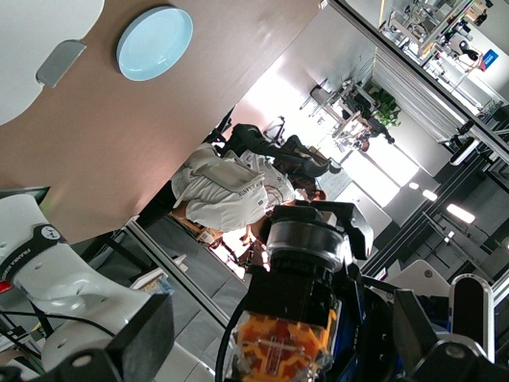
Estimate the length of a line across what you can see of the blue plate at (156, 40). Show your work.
True size ≈ 18.5 cm
Opposite edges: (123, 73), (184, 11)
Apparent size = √((184 - 123)² + (73 - 11)²) = 87 px
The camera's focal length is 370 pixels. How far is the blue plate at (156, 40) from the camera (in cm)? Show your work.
Distance from the camera = focal length × true size / apparent size = 370 × 18.5 / 87 = 78.7 cm
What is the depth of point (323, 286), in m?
0.208
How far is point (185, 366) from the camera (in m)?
0.799
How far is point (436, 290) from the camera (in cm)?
31.7
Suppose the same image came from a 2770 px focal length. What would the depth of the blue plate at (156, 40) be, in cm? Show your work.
Distance from the camera = focal length × true size / apparent size = 2770 × 18.5 / 87 = 589.0 cm
